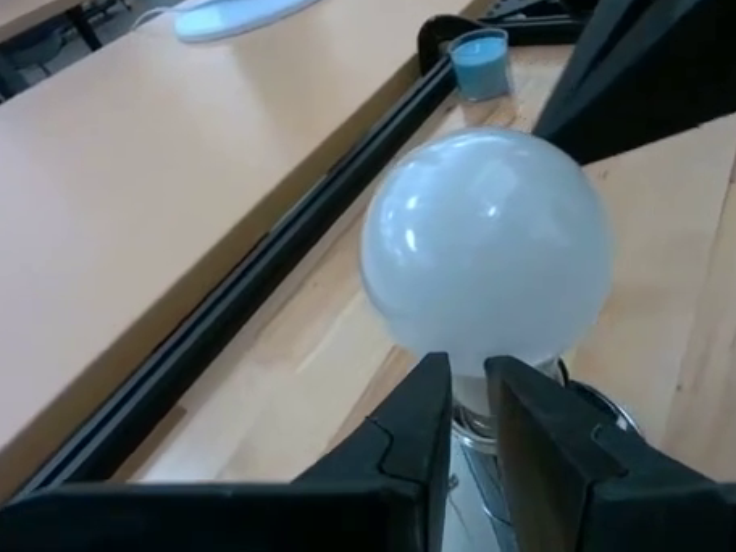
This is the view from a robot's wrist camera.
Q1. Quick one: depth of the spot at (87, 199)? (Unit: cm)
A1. Around 53.7 cm

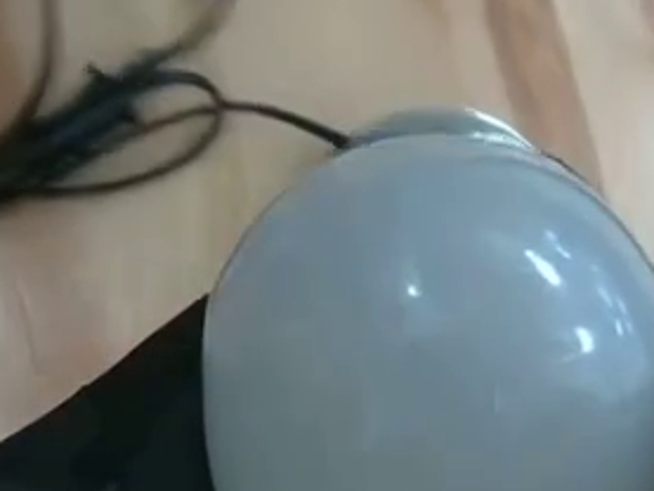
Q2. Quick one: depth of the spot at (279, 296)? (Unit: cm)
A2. Around 8.1 cm

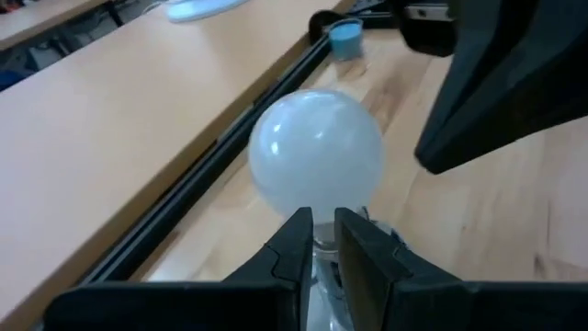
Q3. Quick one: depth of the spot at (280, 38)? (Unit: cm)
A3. Around 56.1 cm

